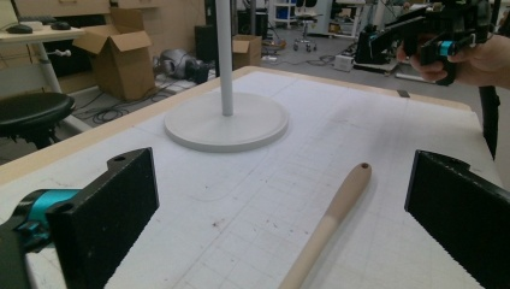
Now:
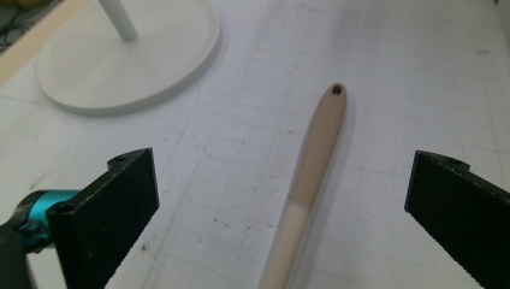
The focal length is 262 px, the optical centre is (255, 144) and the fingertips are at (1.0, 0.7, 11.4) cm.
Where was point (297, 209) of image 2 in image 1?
[330, 219]
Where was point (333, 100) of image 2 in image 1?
[361, 170]
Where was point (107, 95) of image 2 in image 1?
[207, 139]
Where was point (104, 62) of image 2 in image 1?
[208, 122]
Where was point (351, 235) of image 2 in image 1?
[367, 251]
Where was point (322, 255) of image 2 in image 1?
[344, 257]
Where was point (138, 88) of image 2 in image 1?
[228, 139]
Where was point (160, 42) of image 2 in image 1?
[247, 120]
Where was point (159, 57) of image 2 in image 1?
[245, 127]
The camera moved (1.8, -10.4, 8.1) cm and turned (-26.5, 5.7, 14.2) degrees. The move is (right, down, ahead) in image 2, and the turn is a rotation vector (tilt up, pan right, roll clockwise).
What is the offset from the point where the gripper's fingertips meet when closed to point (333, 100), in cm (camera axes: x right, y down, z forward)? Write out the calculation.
Same point in image 1: (361, 170)
Lens distortion: small
Corrected for the turn = (361, 170) rotated by (26.5, -5.7, -14.2) degrees = (327, 21)
Parallax in y = 21 - 100 = -79 px
Pixels from centre = 21 - 144 = -123 px
Depth = (focal length * move down - pixels from centre * move ahead) / parallax = (262 * (-10.4) - (-123) * 8.1) / (-79) = (-2724.8 - (-996.3)) / (-79) = -1728.5 / (-79) = 21.9 cm
Right of the camera = (x - centre x) * depth / focal length = (333 - 255) * 21.9 / 262 = 6.5 cm
Down from the camera = (y - centre y) * depth / focal length = (100 - 144) * 21.9 / 262 = -3.7 cm
Offset = (right, down, depth) - fingertips = (6.5, -3.7, 21.9) - (1.0, 0.7, 11.4) = (5.5, -4.4, 10.5) cm
Between the fingers? no
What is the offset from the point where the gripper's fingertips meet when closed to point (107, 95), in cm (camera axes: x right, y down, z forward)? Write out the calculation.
Same point in image 1: (207, 139)
Lens distortion: small
Corrected for the turn = (207, 139) rotated by (26.5, -5.7, -14.2) degrees = (156, 25)
Parallax in y = 25 - 95 = -70 px
Pixels from centre = 25 - 144 = -119 px
Depth = (focal length * move down - pixels from centre * move ahead) / parallax = (262 * (-10.4) - (-119) * 8.1) / (-70) = (-2724.8 - (-963.9)) / (-70) = -1760.9 / (-70) = 25.2 cm
Right of the camera = (x - centre x) * depth / focal length = (107 - 255) * 25.2 / 262 = -14.2 cm
Down from the camera = (y - centre y) * depth / focal length = (95 - 144) * 25.2 / 262 = -4.7 cm
Offset = (right, down, depth) - fingertips = (-14.2, -4.7, 25.2) - (1.0, 0.7, 11.4) = (-15.2, -5.4, 13.8) cm
Between the fingers? no
